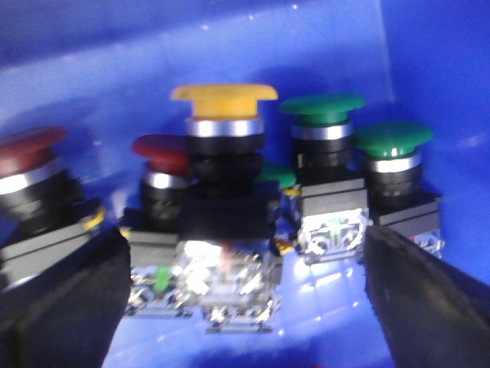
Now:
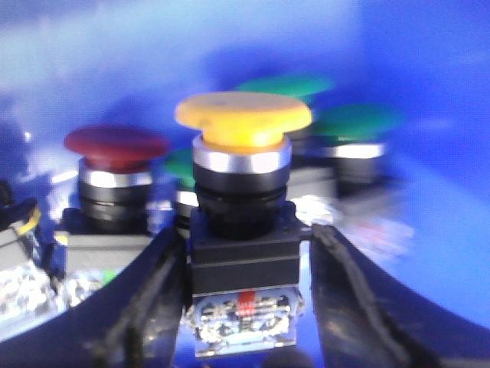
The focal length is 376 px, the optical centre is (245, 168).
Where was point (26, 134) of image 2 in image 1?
[95, 141]
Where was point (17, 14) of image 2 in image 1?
[96, 36]
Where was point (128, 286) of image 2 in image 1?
on the gripper
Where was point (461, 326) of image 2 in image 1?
on the gripper
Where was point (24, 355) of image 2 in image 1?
on the gripper
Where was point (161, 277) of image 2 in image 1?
on the gripper
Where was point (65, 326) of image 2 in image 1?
on the gripper
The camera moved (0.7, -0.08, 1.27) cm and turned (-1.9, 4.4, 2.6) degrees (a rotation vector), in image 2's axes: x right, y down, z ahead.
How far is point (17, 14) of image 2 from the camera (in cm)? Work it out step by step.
Same point in image 1: (96, 36)
Lens distortion: small
Corrected for the turn = (96, 36) rotated by (1.9, -4.4, -2.6) degrees = (53, 25)
Parallax in x = 53 − 17 = 36 px
Pixels from centre = 53 − 245 = -192 px
Depth = (focal length × move right − pixels from centre × move ahead) / parallax = (376 × 0.7 − (-192) × 1.27) / 36 = (263.2 − (-243.84)) / 36 = 507.04 / 36 = 14.1 cm
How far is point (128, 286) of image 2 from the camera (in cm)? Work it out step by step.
Same point in image 1: it moves with the camera, so can't triangulate
Depth by eye ≈ 7.9 cm
